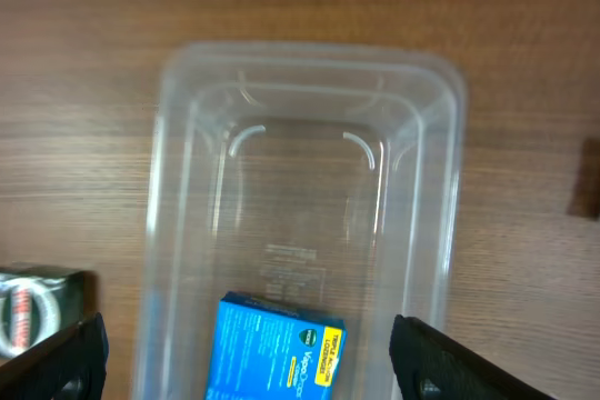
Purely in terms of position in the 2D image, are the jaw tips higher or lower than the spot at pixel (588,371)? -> higher
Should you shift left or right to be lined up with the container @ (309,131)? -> right
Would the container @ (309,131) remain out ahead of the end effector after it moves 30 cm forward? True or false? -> false
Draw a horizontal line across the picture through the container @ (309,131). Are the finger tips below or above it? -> below
